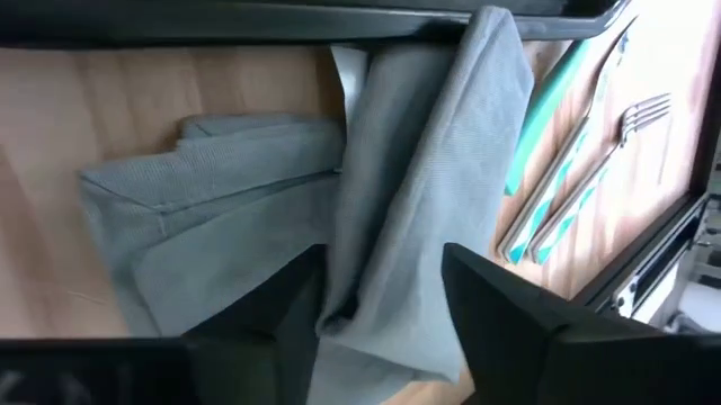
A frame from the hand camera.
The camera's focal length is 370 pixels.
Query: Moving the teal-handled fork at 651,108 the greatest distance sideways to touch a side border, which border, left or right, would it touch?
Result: Left.
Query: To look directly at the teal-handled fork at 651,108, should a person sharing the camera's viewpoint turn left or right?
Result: Right.
